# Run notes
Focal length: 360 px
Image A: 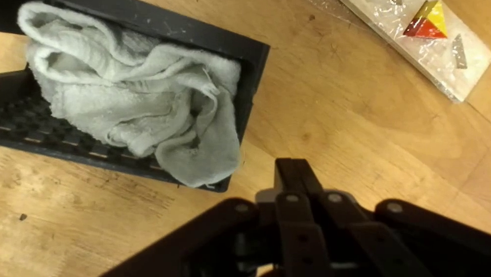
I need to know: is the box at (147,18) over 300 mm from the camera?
nope
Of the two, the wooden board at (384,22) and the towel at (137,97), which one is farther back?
wooden board
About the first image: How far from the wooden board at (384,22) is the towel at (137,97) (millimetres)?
229
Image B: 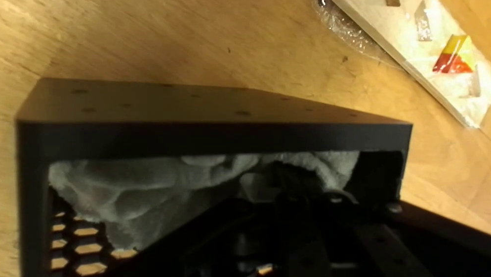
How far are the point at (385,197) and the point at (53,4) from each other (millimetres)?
193
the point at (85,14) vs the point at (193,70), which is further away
point at (193,70)
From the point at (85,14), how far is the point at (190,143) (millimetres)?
140
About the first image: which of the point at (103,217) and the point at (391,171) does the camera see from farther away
point at (391,171)
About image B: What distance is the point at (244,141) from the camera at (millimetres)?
113
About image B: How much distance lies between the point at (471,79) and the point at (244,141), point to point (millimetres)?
310
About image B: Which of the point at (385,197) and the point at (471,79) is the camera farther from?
point at (471,79)
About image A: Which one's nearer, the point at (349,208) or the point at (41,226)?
point at (349,208)
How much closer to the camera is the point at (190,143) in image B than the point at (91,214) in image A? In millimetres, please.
199
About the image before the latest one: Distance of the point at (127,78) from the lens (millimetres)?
194
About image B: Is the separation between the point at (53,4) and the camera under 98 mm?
nope
